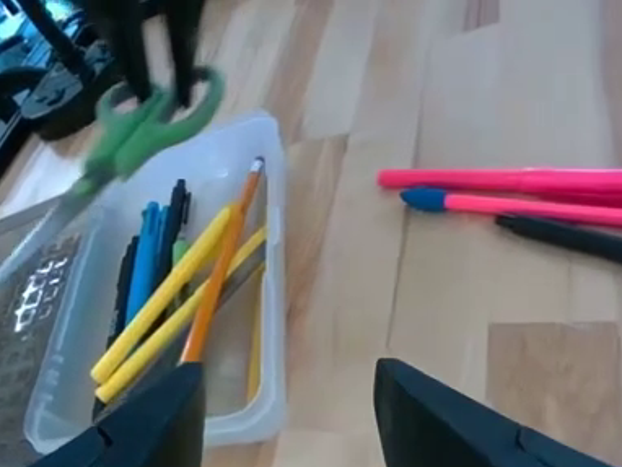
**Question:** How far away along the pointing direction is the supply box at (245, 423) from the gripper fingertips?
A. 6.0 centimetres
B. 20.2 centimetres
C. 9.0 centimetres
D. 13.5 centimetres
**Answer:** C. 9.0 centimetres

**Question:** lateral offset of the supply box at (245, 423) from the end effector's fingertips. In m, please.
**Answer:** Left: 0.010 metres

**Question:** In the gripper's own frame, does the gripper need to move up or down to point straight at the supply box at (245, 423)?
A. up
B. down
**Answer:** B. down

